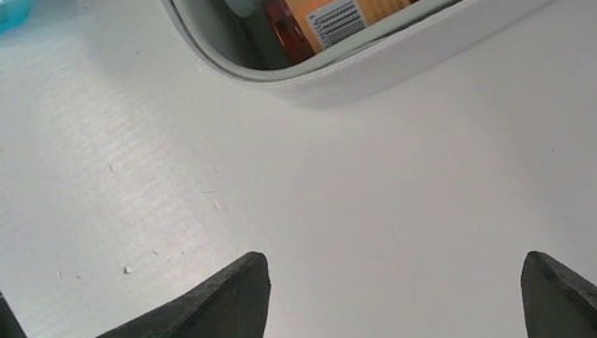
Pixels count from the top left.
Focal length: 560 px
Weighing the surface at 191,78 against the surface at 435,35 for camera distance, the nearer is the surface at 435,35.
The z-distance from the camera to the surface at 501,303 is 0.276 metres.
Between the surface at 374,246 and the surface at 547,333, the lens is nearest to the surface at 547,333.
The z-distance from the camera to the surface at 112,219 is 0.324 metres.
The depth of the surface at 233,141 is 0.309 metres.
